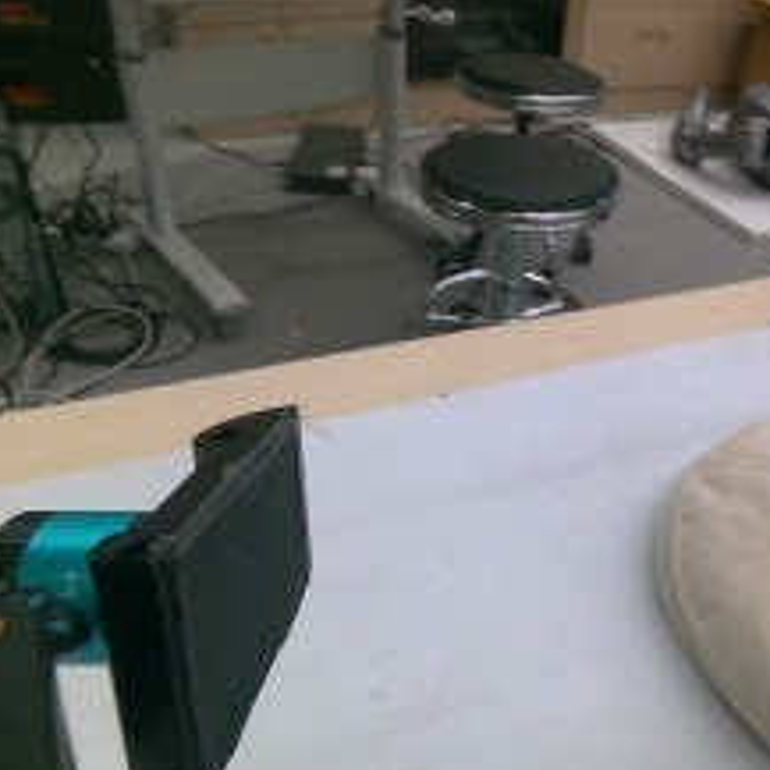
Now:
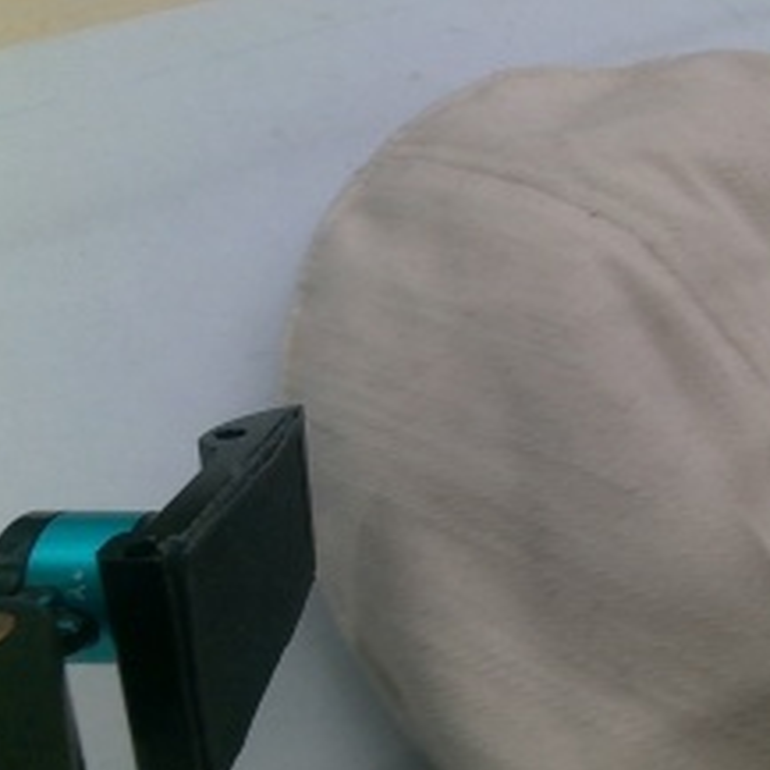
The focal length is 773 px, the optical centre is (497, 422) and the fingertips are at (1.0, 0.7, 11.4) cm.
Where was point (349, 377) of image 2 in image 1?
[721, 555]
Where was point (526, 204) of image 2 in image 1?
out of view
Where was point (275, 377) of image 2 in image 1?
[656, 560]
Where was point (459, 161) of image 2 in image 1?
[754, 464]
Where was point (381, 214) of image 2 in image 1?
[719, 486]
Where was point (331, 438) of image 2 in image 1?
[715, 580]
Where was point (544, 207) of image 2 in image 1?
out of view
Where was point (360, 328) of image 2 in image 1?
[722, 535]
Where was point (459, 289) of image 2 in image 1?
out of view
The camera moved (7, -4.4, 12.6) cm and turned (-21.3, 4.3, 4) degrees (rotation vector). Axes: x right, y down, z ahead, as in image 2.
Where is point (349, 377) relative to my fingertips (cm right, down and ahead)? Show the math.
In image 1: (721, 555)
Lens distortion: small
Corrected for the turn = (721, 555) rotated by (21.3, -4.3, -4) degrees = (659, 251)
Shift in x = 659 − 349 = 310 px
Pixels from centre = 659 − 497 = 162 px
Depth = (focal length × move right − pixels from centre × move ahead) ÷ shift = (773 × 7 − 162 × 12.6) ÷ 310 = (5411 − 2041.2) ÷ 310 = 3369.8 ÷ 310 = 10.9 cm
Right of the camera = (x − centre x) × depth ÷ focal length = (349 − 497) × 10.9 ÷ 773 = -2.1 cm
Down from the camera = (y − centre y) × depth ÷ focal length = (377 − 422) × 10.9 ÷ 773 = -0.6 cm
Offset = (right, down, depth) − fingertips = (-2.1, -0.6, 10.9) − (1.0, 0.7, 11.4) = (-3.1, -1.3, -0.5) cm
Between the fingers? maybe
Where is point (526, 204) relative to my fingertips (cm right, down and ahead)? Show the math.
In image 1: out of view, so can't triangulate
Depth by eye ≈ 12.9 cm
Right of the camera = (x − centre x) × depth ÷ focal length = (526 − 497) × 12.9 ÷ 773 = 0.5 cm
Down from the camera = (y − centre y) × depth ÷ focal length = (204 − 422) × 12.9 ÷ 773 = -3.6 cm
Offset = (right, down, depth) − fingertips = (0.5, -3.6, 12.9) − (1.0, 0.7, 11.4) = (-0.5, -4.3, 1.5) cm
Between the fingers? no
